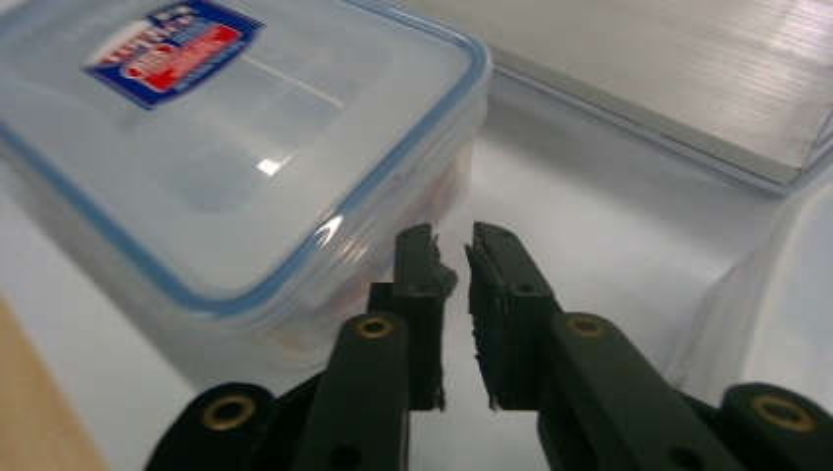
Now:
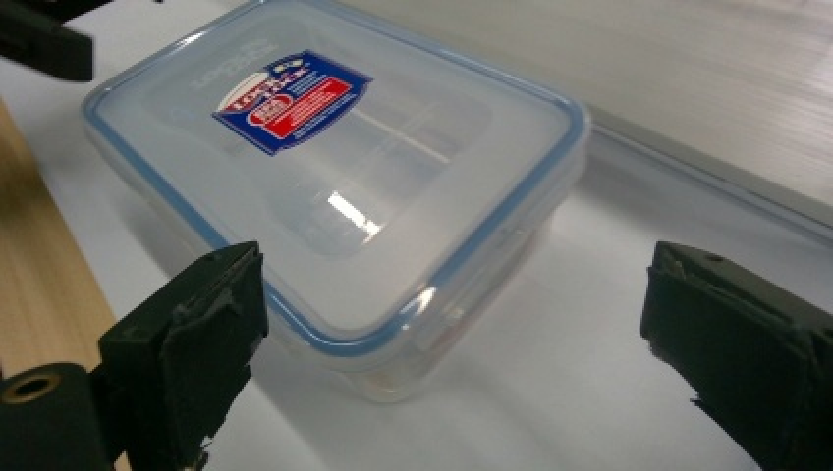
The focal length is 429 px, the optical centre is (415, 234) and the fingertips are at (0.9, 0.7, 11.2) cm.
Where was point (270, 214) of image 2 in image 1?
[146, 172]
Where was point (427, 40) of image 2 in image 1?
out of view
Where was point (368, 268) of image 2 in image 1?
[254, 221]
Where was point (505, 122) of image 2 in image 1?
[405, 63]
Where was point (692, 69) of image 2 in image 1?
[612, 14]
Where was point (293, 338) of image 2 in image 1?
[166, 302]
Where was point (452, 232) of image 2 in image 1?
[345, 179]
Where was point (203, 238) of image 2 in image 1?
[70, 202]
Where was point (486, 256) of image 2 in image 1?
[380, 202]
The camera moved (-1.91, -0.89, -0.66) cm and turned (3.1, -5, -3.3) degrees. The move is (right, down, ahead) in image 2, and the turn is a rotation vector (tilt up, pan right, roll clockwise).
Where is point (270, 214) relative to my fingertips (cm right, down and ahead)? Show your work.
Same point in image 1: (146, 172)
Lens distortion: small
Corrected for the turn = (146, 172) rotated by (-3.1, 5, 3.3) degrees = (200, 184)
Parallax in x = 200 - 270 = -70 px
Pixels from centre = 200 - 415 = -215 px
Depth = (focal length * move right - pixels from centre * move ahead) / parallax = (429 * (-1.91) - (-215) * (-0.66)) / (-70) = (-819.39 - 141.9) / (-70) = -961.29 / (-70) = 13.7 cm
Right of the camera = (x - centre x) * depth / focal length = (270 - 415) * 13.7 / 429 = -4.6 cm
Down from the camera = (y - centre y) * depth / focal length = (214 - 234) * 13.7 / 429 = -0.6 cm
From the fingertips = (right, down, depth) - fingertips = (-4.6, -0.6, 13.7) - (0.9, 0.7, 11.2) = (-5.5, -1.3, 2.5) cm
Between the fingers? no
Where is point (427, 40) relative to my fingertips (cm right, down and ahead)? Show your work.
Same point in image 1: out of view, so can't triangulate
Depth by eye ~ 18.0 cm
Right of the camera = (x - centre x) * depth / focal length = (427 - 415) * 18.0 / 429 = 0.5 cm
Down from the camera = (y - centre y) * depth / focal length = (40 - 234) * 18.0 / 429 = -8.1 cm
From the fingertips = (right, down, depth) - fingertips = (0.5, -8.1, 18.0) - (0.9, 0.7, 11.2) = (-0.4, -8.8, 6.8) cm
Between the fingers? no
